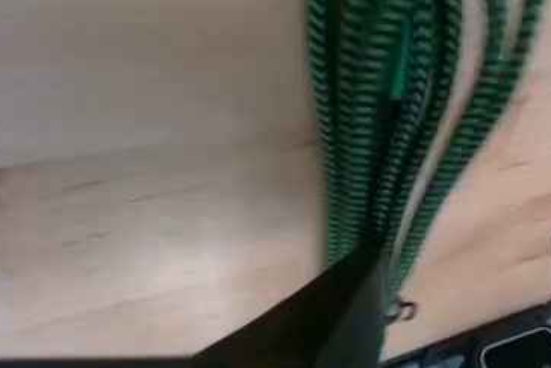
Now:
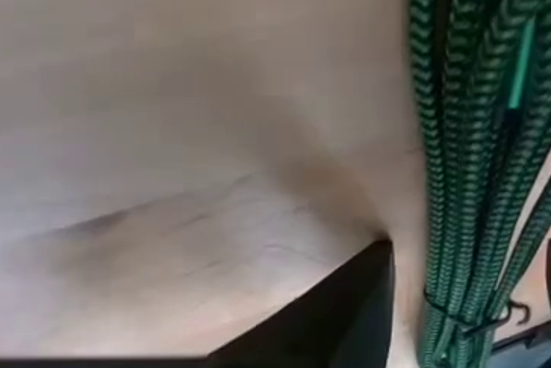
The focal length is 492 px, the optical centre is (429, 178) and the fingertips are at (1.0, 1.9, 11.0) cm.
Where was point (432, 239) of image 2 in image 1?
[329, 222]
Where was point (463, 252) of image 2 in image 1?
[356, 239]
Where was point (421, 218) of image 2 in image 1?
[314, 214]
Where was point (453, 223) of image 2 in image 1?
[346, 208]
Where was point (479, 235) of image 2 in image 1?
[368, 221]
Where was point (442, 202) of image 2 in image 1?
[336, 183]
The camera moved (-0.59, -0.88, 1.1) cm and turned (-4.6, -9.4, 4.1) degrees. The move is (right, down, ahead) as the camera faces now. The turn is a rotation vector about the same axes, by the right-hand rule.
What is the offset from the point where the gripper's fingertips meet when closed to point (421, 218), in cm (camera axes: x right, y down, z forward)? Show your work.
In image 1: (314, 214)
Lens distortion: small
Without the rotation = (314, 214) rotated by (4.6, 9.4, -4.1) degrees = (398, 179)
Disparity in y = 179 - 218 = -39 px
Pixels from centre = 179 - 178 = 1 px
Depth = (focal length * move down - pixels from centre * move ahead) / disparity = (492 * (-0.88) - 1 * 1.1) / (-39) = (-432.96 - 1.1) / (-39) = -434.06 / (-39) = 11.1 cm
Right of the camera = (x - centre x) * depth / focal length = (421 - 429) * 11.1 / 492 = -0.2 cm
Down from the camera = (y - centre y) * depth / focal length = (218 - 178) * 11.1 / 492 = 0.9 cm
Offset = (right, down, depth) - fingertips = (-0.2, 0.9, 11.1) - (1.0, 1.9, 11.0) = (-1.2, -1.0, 0.1) cm
Between the fingers? yes
